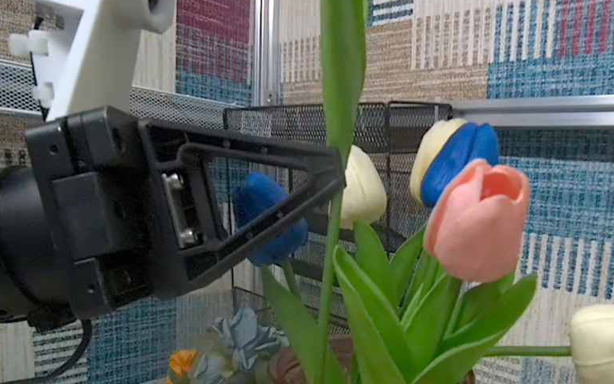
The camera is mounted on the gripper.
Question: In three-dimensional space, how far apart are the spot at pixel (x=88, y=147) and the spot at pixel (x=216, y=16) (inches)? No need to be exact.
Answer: 31 in.

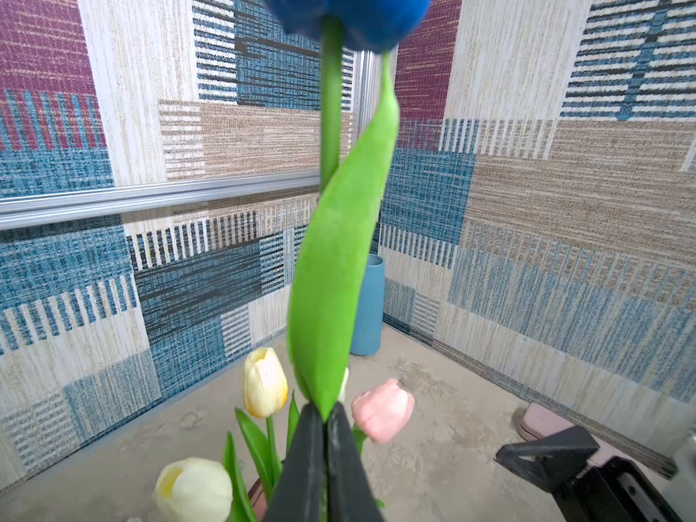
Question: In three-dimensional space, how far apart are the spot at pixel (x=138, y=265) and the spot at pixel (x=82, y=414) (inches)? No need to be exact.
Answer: 10 in.

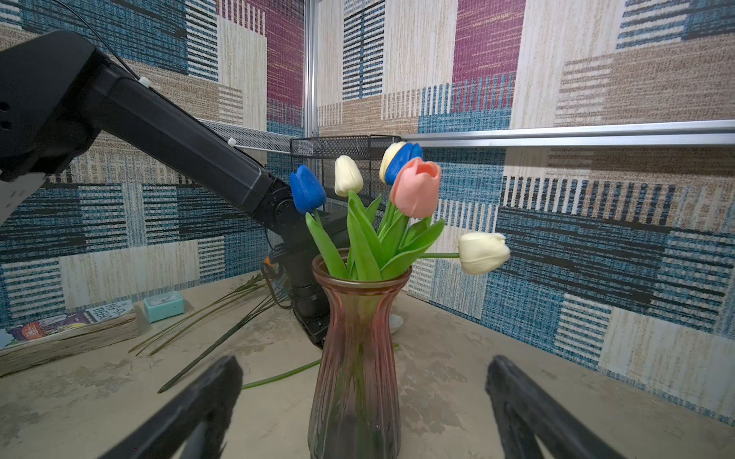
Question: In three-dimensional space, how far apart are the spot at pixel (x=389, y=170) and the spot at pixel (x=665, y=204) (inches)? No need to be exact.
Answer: 19 in.

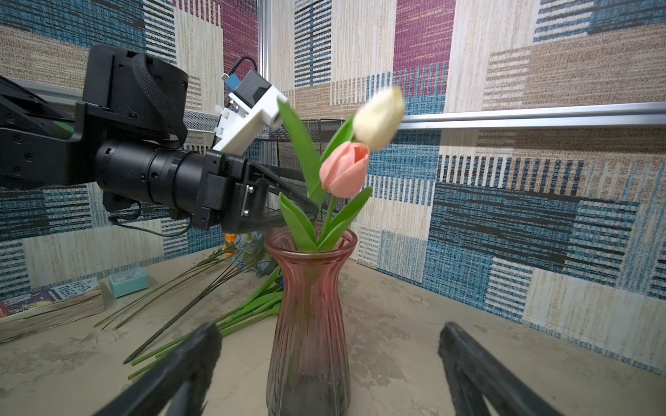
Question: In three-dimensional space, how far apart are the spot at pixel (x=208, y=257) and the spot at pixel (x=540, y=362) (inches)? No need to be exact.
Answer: 29 in.

